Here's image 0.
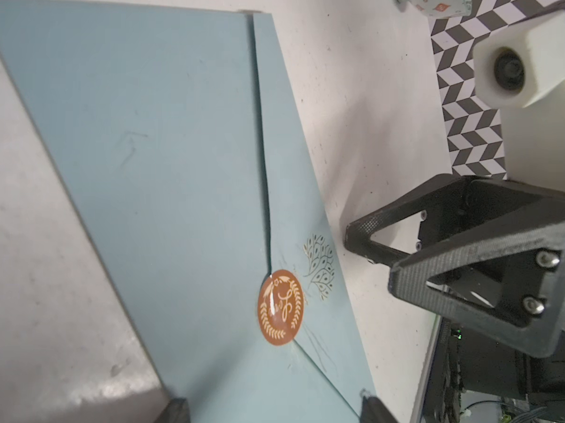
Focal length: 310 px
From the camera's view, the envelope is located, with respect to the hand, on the left.
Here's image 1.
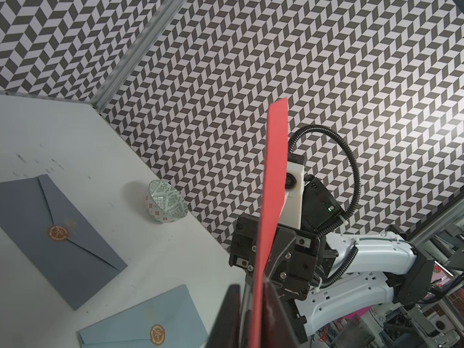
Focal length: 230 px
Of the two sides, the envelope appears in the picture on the left.
